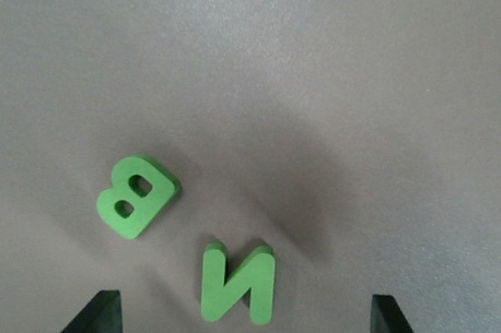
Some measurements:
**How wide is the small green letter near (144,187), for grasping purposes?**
It measures about 3 centimetres.

